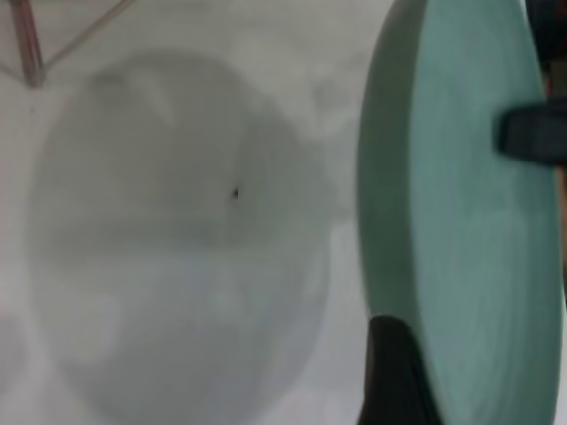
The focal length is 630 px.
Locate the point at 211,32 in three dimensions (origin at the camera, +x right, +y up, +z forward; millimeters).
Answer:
(-41, 102, 362)

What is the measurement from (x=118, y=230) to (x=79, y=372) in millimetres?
67

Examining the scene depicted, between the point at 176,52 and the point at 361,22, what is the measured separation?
0.187 metres

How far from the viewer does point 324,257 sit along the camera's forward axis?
41.1 centimetres

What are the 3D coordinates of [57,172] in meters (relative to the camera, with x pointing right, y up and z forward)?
(-0.100, 0.018, 0.283)

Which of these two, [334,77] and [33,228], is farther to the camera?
[334,77]

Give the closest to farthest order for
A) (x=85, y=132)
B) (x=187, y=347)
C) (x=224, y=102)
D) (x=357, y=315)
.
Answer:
(x=85, y=132) < (x=187, y=347) < (x=224, y=102) < (x=357, y=315)

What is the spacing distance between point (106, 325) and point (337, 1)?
11.38 inches

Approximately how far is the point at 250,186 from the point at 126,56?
3.97 inches

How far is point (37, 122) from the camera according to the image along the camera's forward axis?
279 mm

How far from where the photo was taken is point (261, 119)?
383mm

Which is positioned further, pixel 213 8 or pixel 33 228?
pixel 213 8

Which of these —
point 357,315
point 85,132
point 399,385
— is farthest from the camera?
point 357,315

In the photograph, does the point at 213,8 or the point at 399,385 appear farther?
the point at 213,8

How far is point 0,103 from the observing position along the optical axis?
26.8 cm

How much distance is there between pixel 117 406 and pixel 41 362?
43 millimetres

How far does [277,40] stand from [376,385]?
0.334m

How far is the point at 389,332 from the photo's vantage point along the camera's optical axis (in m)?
0.116

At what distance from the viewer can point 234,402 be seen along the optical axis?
340mm

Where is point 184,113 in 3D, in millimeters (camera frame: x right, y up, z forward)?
(-53, 53, 340)

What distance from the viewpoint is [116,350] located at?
0.293 m

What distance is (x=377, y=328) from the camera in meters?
0.119

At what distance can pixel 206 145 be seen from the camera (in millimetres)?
348
